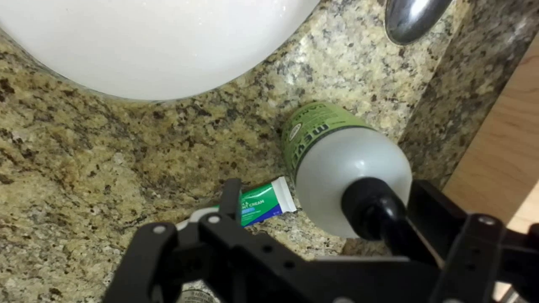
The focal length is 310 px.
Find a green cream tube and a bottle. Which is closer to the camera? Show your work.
Green cream tube: pixel (266, 201), depth ≈ 29.0 cm
Bottle: pixel (343, 157), depth ≈ 16.6 cm
Compare the depths: 16.6 < 29.0
Closer to the camera: bottle
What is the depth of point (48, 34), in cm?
25.0
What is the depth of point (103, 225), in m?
0.301
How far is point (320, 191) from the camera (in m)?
0.170
